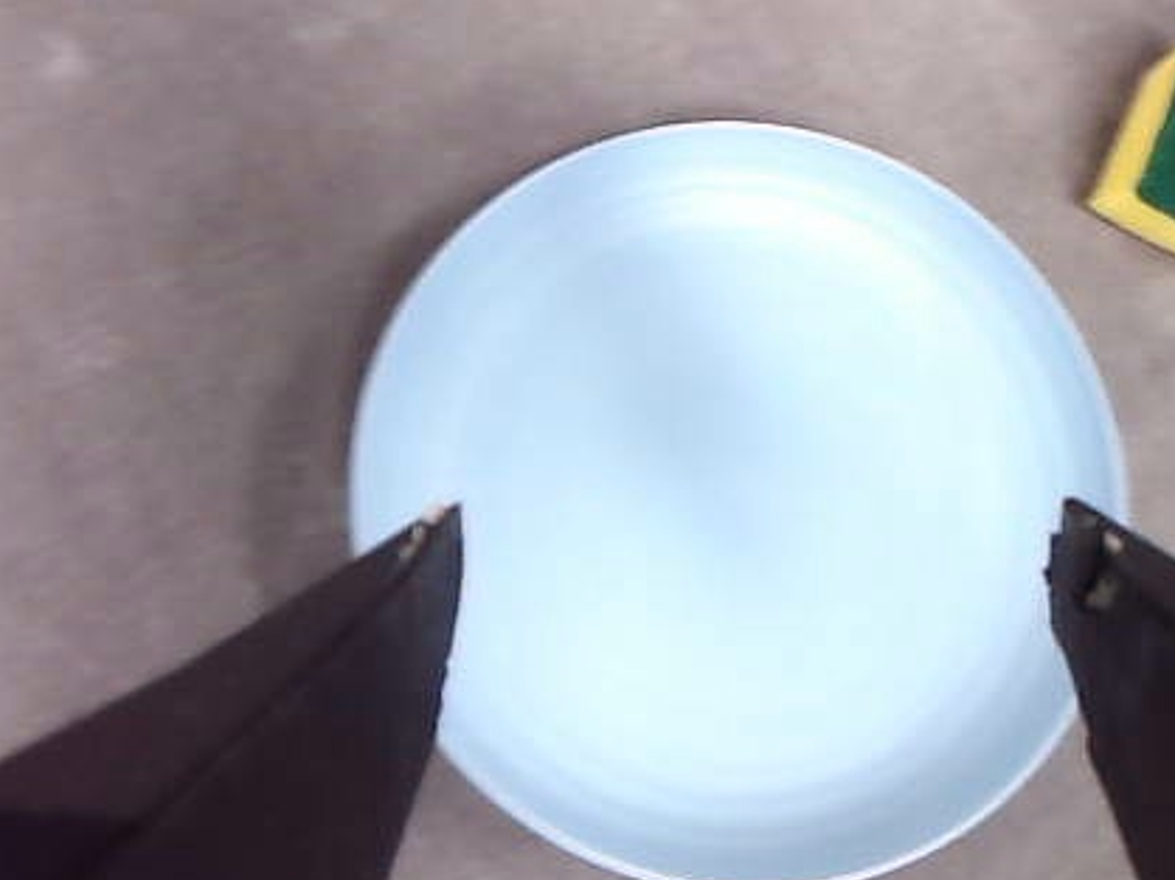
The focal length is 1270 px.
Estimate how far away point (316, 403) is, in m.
0.35
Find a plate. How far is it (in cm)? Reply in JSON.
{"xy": [737, 499], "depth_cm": 35.3}
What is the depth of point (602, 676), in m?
0.33
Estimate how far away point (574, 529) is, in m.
0.34
